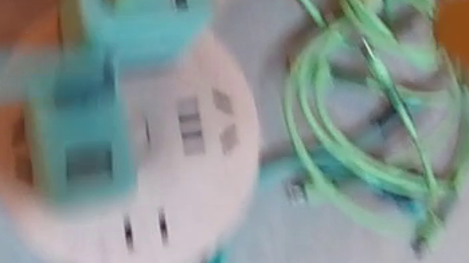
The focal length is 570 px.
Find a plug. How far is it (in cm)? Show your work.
Location: (145, 23)
Edges: (61, 7), (211, 7)
Span in pixels = 211 - 61 = 150 px
Physical span ≈ 4.4 cm
Depth = focal length × physical span / span in pixels = 570 × 4.4 / 150 = 16.7 cm
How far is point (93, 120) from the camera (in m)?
0.15
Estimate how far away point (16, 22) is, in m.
0.22
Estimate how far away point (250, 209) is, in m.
0.24
